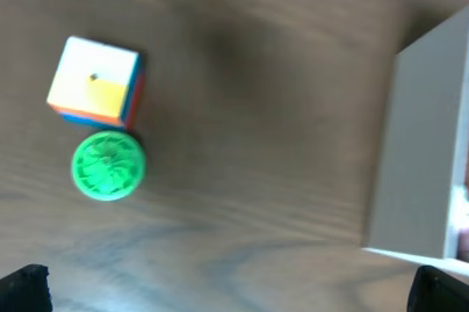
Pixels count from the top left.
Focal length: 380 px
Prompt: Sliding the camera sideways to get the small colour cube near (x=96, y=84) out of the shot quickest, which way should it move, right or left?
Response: right

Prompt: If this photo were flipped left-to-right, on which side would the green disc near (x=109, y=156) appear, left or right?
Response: right

